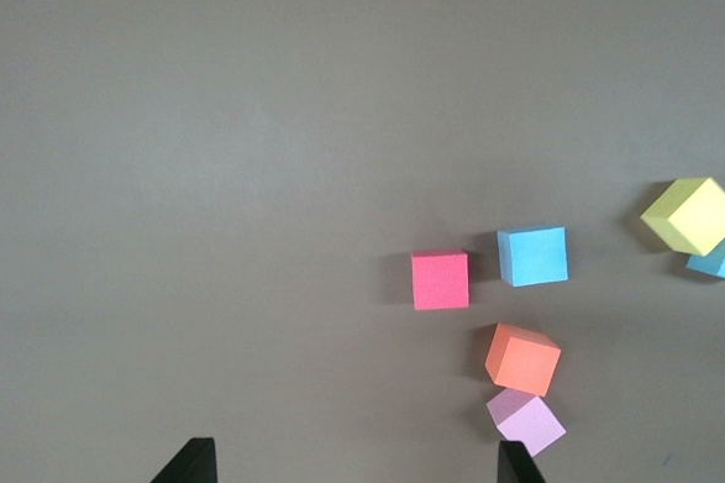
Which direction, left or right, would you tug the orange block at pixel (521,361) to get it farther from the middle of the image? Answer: right
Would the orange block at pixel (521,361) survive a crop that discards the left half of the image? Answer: yes
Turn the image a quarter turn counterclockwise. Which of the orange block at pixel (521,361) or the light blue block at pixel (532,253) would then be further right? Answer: the orange block
